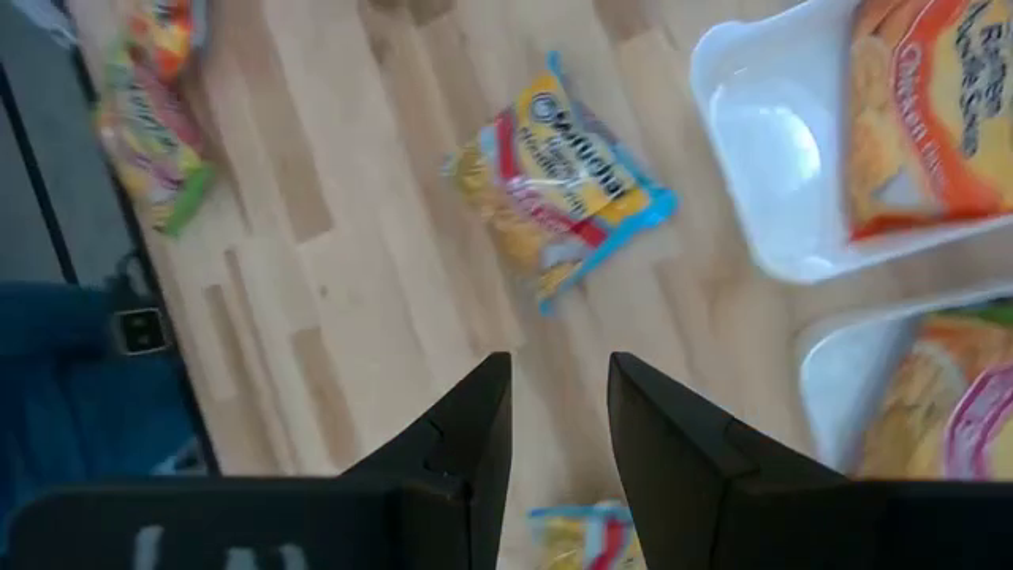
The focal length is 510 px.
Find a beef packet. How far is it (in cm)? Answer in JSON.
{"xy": [546, 174], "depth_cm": 33.9}
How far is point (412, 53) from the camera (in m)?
0.404
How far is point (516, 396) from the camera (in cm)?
40.4
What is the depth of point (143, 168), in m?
0.457
